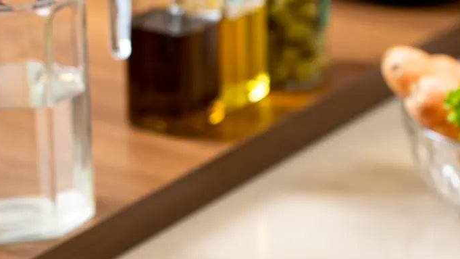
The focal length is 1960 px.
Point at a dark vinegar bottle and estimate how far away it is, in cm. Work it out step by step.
Position in the image: (175, 70)
Edge pixels: (173, 5), (175, 132)
Size in pixels = sqrt((175 - 173)**2 + (132 - 5)**2) = 127 px
Actual size ~ 9.7 cm
Depth = focal length * actual size / size in pixels = 1960 * 9.7 / 127 = 149.7 cm
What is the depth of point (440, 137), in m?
1.41
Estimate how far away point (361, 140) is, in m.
1.64
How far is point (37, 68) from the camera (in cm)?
131.9
